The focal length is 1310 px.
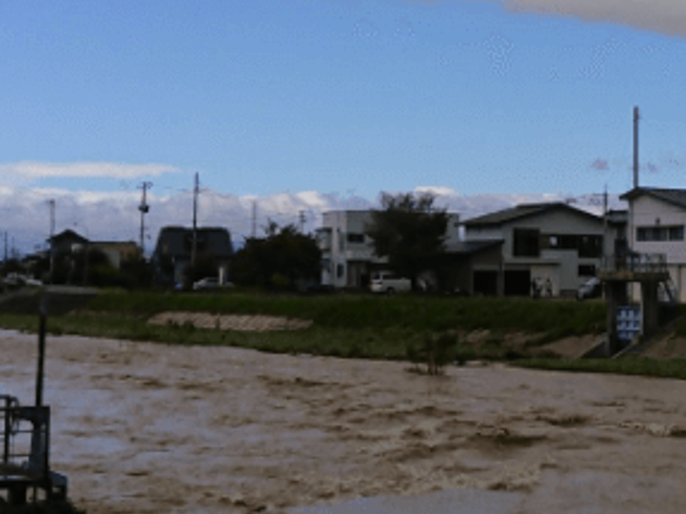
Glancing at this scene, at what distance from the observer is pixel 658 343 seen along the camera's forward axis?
163 feet

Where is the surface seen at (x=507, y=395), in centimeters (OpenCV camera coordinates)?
(471, 392, 3743)

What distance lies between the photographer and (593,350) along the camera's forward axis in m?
51.4

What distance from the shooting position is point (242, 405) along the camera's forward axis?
3548 centimetres

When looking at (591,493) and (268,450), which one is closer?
(591,493)

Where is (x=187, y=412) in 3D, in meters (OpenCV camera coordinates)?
(-3.73, 3.79, 33.64)

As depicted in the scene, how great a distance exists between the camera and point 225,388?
40.8 m

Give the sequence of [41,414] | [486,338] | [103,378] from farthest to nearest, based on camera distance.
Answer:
1. [486,338]
2. [103,378]
3. [41,414]

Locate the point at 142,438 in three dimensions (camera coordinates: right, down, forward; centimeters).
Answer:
(-402, 367, 2809)

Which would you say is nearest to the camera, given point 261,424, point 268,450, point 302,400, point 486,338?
point 268,450

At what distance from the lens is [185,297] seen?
8066 cm

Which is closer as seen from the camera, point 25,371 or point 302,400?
point 302,400

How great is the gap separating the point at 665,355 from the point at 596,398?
43.6 feet

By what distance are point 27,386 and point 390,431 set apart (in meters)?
16.3

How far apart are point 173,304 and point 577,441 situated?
54.7 m

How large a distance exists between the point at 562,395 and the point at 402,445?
37.5 ft

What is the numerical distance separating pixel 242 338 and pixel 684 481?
44037 millimetres

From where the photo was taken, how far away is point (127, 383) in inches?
1664

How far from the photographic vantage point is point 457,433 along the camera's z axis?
28.5 m

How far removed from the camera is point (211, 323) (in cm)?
7486

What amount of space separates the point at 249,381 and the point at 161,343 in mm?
21285

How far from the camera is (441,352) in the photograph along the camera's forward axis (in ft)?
158
